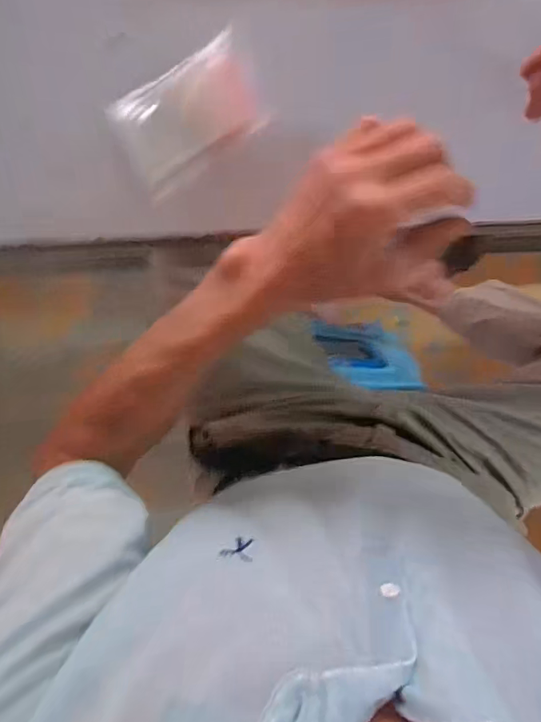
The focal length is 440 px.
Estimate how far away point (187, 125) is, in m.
0.327
